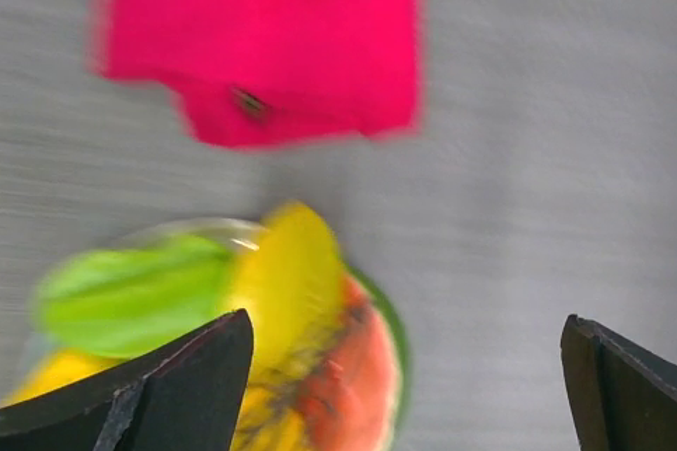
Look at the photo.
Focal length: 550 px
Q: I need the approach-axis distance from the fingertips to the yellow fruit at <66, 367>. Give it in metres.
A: 0.05 m
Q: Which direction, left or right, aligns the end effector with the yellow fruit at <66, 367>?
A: left
